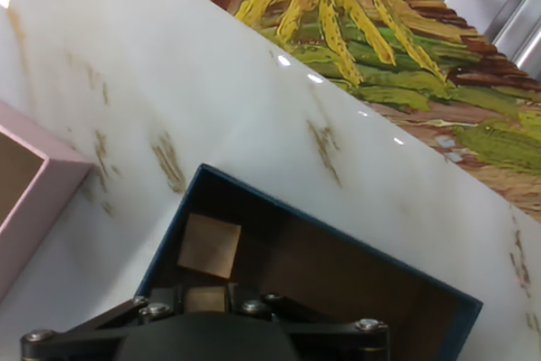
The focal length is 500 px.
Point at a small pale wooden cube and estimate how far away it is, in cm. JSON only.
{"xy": [212, 235], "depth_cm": 28.0}
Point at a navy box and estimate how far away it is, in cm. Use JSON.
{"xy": [301, 260], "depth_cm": 30.6}
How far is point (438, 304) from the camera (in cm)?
28.2
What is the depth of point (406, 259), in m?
0.305
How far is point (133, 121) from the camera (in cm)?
31.8
